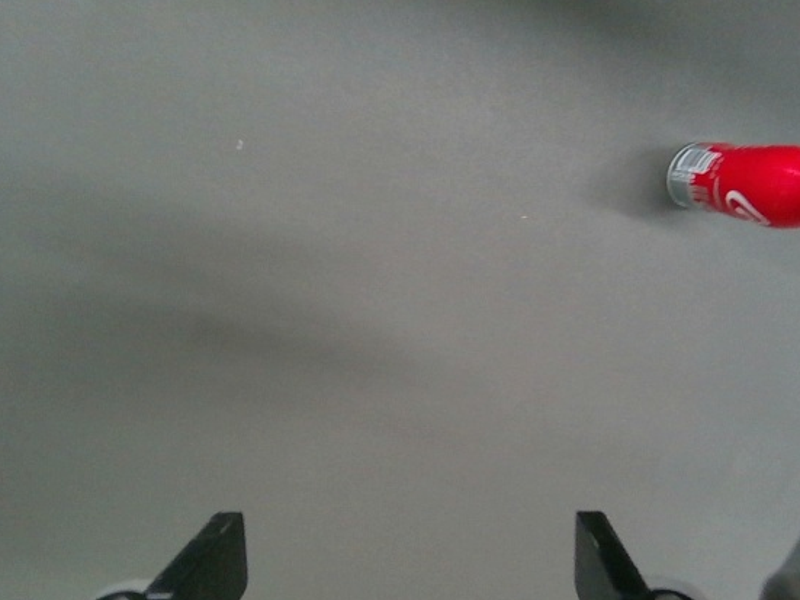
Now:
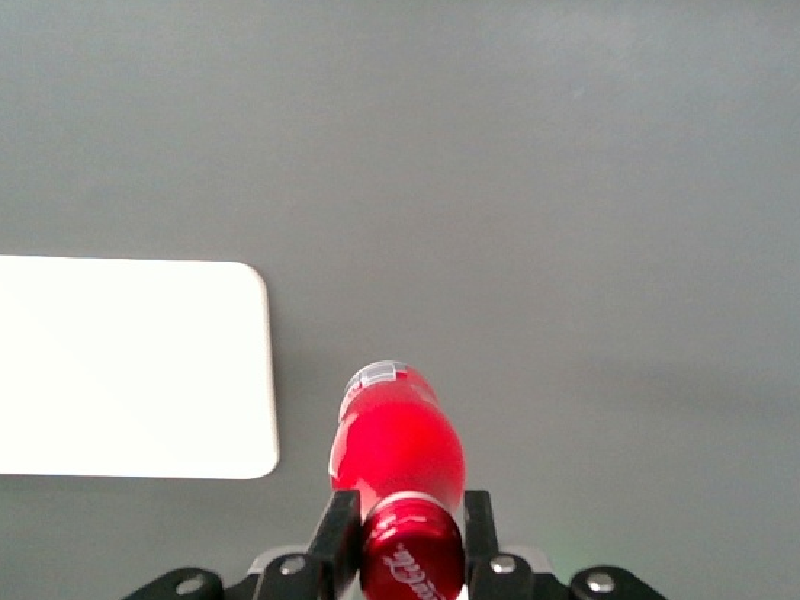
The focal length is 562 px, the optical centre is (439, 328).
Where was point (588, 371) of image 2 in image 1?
[220, 499]
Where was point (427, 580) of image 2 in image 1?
moved
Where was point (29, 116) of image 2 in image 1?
out of view
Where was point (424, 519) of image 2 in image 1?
moved
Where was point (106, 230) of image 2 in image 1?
out of view
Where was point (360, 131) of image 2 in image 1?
out of view
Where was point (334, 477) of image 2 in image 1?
moved
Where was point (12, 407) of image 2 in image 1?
out of view
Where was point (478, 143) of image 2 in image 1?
[81, 170]
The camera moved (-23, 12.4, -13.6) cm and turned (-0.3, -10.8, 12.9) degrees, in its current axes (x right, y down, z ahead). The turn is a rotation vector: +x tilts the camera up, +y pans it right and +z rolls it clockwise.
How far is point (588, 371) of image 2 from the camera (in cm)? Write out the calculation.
Same point in image 1: (220, 499)
Lens distortion: small
Corrected for the turn = (220, 499) rotated by (0.3, 10.8, -12.9) degrees = (375, 519)
Shift in x = 375 - 588 = -213 px
Pixels from centre = 375 - 439 = -64 px
Depth = (focal length * move right - pixels from centre * move ahead) / shift = (562 * (-23) - (-64) * (-13.6)) / (-213) = (-12926 - 870.4) / (-213) = -13796.4 / (-213) = 64.8 cm
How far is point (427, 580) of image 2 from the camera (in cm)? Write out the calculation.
Same point in image 1: it moved, so can't triangulate
Depth by eye ~ 13.3 cm
